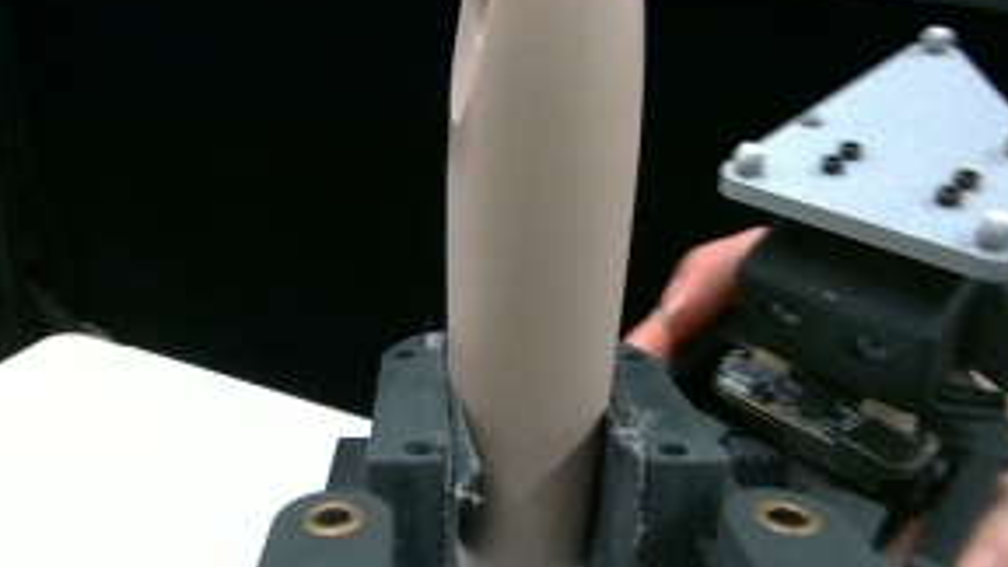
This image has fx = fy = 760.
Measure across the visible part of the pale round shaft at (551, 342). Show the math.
Real size ~ 1.9 cm
Edge pixels: (448, 338), (613, 345)
Size in the image = sqrt((613 - 448)**2 + (345 - 338)**2) = 165 px
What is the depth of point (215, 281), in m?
1.398
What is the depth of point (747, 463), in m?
0.182
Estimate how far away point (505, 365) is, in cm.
8.8
